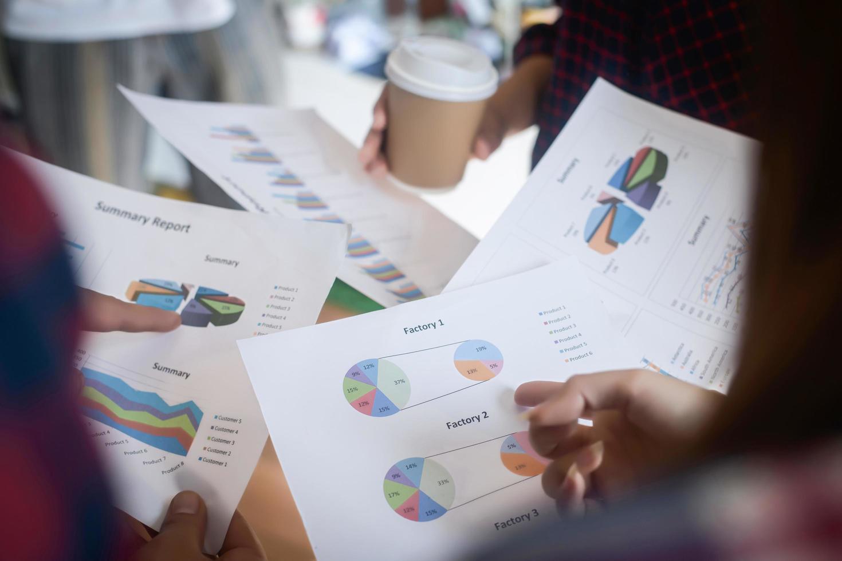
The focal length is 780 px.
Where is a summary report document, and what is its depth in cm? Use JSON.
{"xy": [190, 364], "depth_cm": 52.6}
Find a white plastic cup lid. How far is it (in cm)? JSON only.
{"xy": [441, 69], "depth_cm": 60.1}
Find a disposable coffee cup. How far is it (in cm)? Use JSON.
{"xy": [435, 109], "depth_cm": 62.3}
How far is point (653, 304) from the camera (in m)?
0.565
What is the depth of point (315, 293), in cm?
55.1
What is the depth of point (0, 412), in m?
0.319
